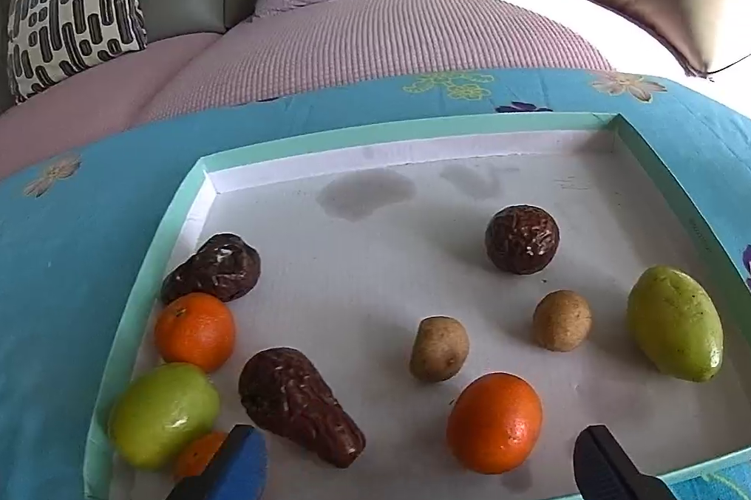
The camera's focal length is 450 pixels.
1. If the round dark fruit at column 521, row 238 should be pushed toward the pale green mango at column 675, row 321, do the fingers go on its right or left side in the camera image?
left
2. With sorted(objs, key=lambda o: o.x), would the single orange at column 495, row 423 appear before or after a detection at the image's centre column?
after
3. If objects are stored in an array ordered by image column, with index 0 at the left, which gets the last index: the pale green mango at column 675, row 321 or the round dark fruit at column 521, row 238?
the pale green mango
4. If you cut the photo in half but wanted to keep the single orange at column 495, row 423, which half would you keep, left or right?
right
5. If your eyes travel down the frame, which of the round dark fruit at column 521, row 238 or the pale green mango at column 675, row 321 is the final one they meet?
the pale green mango
